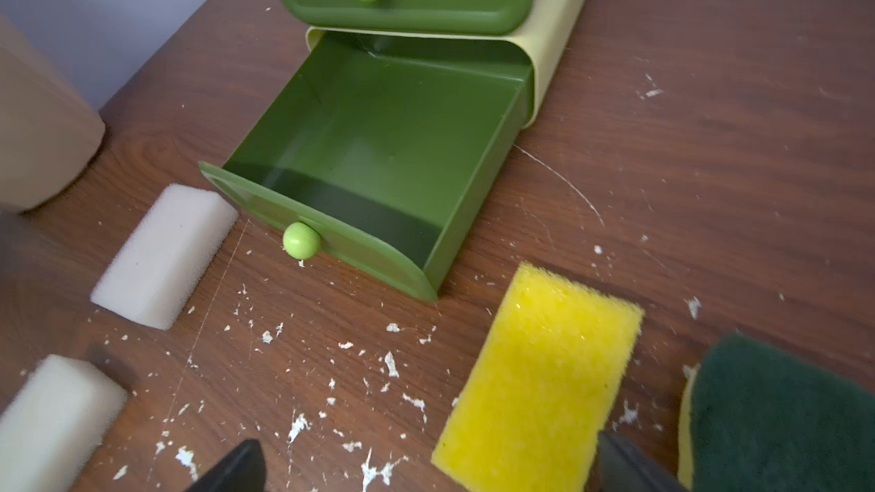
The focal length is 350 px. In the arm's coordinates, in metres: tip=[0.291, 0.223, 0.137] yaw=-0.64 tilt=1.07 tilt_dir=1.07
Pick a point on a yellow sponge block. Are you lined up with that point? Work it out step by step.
Yellow sponge block: pixel (516, 447)
Spot straight below the gripper: (468, 482)
Offset right in the picture ≈ 0.026 m
Offset up in the picture ≈ 0.014 m
Picture right, in the arm's axes = (cos(yaw), sin(yaw)) = (cos(-0.64), sin(-0.64)) = (0.802, -0.597)
Picture up, in the arm's axes = (-sin(yaw), cos(yaw)) = (0.597, 0.802)
Move = offset right × picture right + offset up × picture up = 0.026 × (0.802, -0.597) + 0.014 × (0.597, 0.802) = (0.029, -0.004) m
Target = tip + move = (0.291, 0.223) + (0.029, -0.004) = (0.320, 0.219) m
Length of the move = √(0.029² + (-0.004)²) = 0.029 m
Lined up (within 0.02 m)? 0.029 ≥ 0.02, so no
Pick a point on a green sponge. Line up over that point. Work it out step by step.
Green sponge: pixel (792, 443)
Spot straight below the gripper: (468, 482)
Offset right in the picture ≈ 0.141 m
Offset up in the picture ≈ 0.013 m
Picture right, in the arm's axes = (cos(yaw), sin(yaw)) = (cos(-0.64), sin(-0.64)) = (0.802, -0.597)
Picture up, in the arm's axes = (-sin(yaw), cos(yaw)) = (0.597, 0.802)
Move = offset right × picture right + offset up × picture up = 0.141 × (0.802, -0.597) + 0.013 × (0.597, 0.802) = (0.121, -0.074) m
Target = tip + move = (0.291, 0.223) + (0.121, -0.074) = (0.412, 0.149) m
Length of the move = √(0.121² + (-0.074)²) = 0.142 m
Lined up already (within 0.02 m)? 0.142 ≥ 0.02, so no
